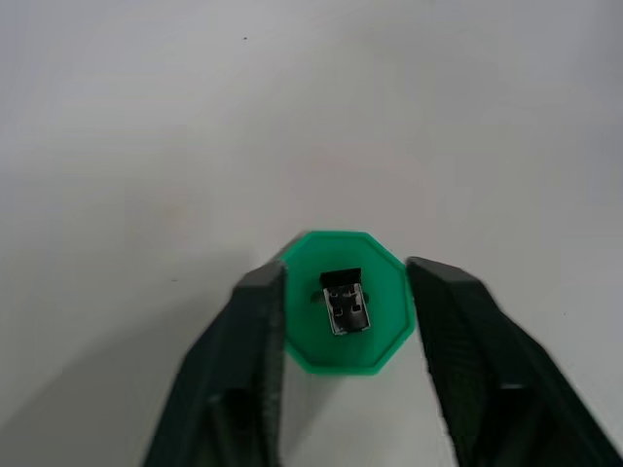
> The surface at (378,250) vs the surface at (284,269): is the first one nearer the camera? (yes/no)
No
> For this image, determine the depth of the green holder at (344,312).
Estimated at 11.6 cm.
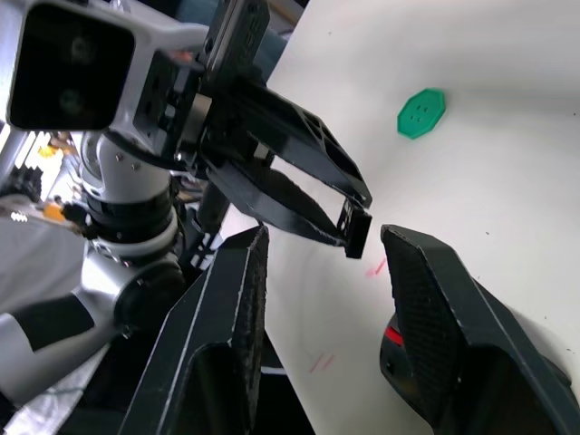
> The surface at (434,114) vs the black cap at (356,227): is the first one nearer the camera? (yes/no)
No
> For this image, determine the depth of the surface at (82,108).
Estimated at 12.7 cm.
